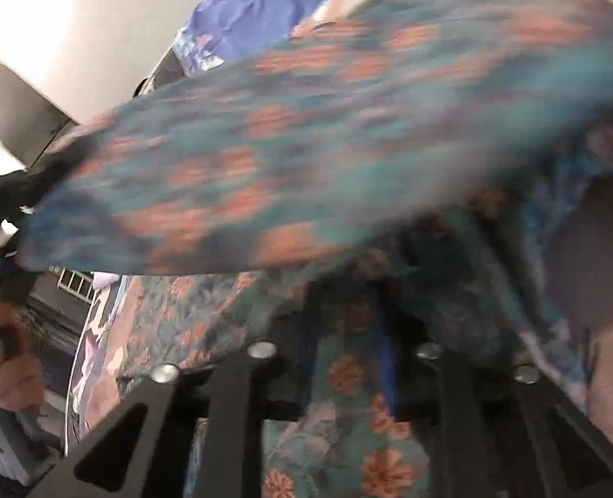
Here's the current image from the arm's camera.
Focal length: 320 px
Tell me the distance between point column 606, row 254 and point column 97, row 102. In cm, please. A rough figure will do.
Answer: ~209 cm
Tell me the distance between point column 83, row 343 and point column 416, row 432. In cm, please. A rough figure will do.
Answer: ~105 cm
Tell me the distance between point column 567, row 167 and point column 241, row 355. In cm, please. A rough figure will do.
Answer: ~11 cm
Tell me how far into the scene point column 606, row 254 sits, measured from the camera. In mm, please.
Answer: ~53 mm
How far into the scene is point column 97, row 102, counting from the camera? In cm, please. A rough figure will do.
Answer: ~144 cm
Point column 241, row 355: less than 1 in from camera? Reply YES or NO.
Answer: NO
